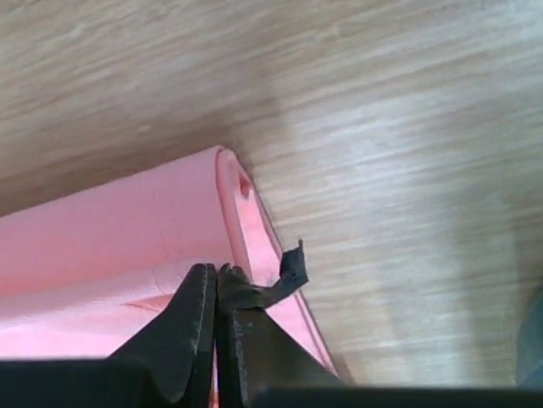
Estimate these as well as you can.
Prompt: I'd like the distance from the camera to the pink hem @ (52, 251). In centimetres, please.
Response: 20.4 cm.

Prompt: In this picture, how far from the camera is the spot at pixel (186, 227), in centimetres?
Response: 17.7 cm.

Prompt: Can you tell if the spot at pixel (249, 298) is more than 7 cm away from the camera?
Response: Yep.

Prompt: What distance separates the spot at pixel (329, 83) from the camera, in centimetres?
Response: 19.0 cm.

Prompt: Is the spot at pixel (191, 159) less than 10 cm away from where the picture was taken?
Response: Nope.

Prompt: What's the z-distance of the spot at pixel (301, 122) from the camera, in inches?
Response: 7.8 in.

